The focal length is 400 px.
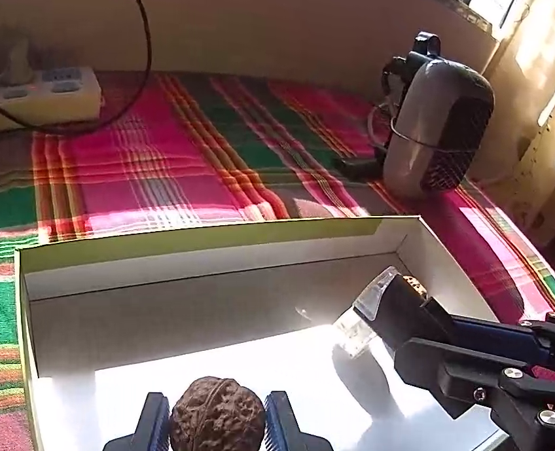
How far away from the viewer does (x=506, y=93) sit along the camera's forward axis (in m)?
0.67

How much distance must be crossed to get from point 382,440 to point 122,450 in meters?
0.14

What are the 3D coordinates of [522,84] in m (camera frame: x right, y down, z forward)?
(0.473, -0.290, 0.639)

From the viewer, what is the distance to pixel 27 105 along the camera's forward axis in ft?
0.87

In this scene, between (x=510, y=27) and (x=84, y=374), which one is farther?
(x=510, y=27)

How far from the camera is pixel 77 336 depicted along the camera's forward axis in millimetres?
156

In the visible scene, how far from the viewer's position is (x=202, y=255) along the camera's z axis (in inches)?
7.76

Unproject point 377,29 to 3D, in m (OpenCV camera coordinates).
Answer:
(0.150, -0.285, 0.524)

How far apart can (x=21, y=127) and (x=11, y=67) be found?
65 mm

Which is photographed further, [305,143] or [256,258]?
[305,143]

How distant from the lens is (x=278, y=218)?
10.68 inches

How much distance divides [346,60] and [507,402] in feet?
1.72

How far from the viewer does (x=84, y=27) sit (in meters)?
0.35

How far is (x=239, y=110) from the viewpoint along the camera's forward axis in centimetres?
40.1

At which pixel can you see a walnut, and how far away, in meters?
(218, 425), 0.097 meters

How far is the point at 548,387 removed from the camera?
0.10 metres

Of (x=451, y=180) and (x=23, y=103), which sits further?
(x=451, y=180)

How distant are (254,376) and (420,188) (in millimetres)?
240

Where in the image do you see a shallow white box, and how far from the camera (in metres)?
[215, 250], 0.199 metres
